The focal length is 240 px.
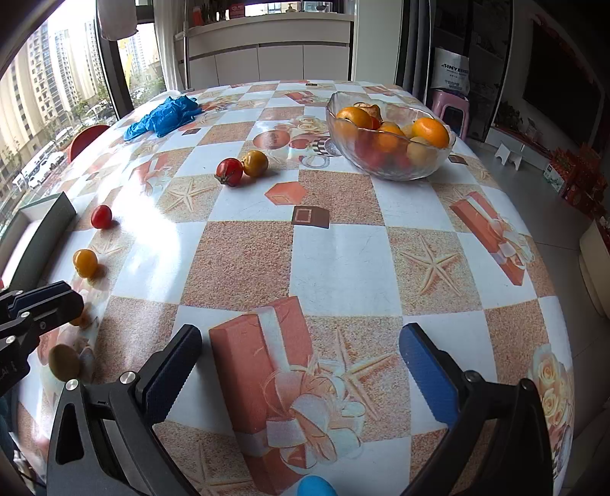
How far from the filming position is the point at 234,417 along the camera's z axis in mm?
89

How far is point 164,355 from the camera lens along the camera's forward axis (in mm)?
78

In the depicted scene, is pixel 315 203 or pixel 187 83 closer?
pixel 315 203

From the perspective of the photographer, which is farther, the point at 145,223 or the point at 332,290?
the point at 145,223

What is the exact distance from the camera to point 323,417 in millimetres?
90

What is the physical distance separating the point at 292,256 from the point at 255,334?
5.3 centimetres

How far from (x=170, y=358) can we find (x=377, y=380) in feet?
0.310

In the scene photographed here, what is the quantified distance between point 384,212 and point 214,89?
56.7 cm

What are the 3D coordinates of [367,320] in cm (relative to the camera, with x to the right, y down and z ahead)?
(3.6, 3.2, 11.8)

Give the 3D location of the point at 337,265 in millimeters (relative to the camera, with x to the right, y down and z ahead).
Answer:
(23, 3, 138)

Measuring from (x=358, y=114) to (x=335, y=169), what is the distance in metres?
0.056

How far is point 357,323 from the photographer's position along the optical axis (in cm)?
11.7

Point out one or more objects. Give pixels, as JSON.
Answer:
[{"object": "glass bowl", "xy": [389, 168]}]

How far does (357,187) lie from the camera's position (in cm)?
18.4

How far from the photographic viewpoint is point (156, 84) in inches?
43.22

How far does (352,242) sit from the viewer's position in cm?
14.8

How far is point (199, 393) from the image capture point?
0.095 metres

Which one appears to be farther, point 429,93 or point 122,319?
point 429,93
